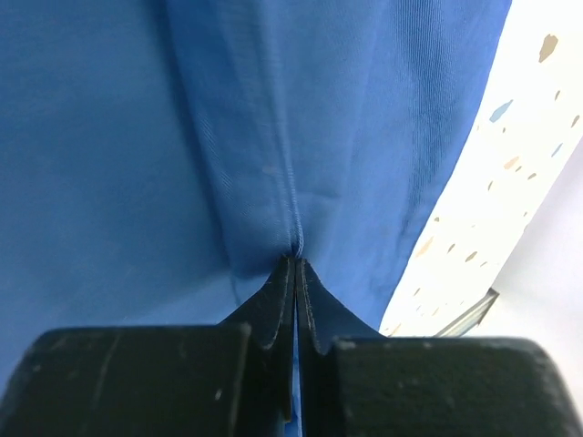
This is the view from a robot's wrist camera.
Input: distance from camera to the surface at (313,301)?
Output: It's roughly 96 mm from the lens.
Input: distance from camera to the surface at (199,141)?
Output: It's roughly 108 mm from the lens.
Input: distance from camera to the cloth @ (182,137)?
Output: It's roughly 103 mm from the lens.
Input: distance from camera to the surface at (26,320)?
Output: It's roughly 107 mm from the lens.
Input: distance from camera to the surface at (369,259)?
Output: It's roughly 215 mm from the lens.
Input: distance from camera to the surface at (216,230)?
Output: It's roughly 135 mm from the lens.
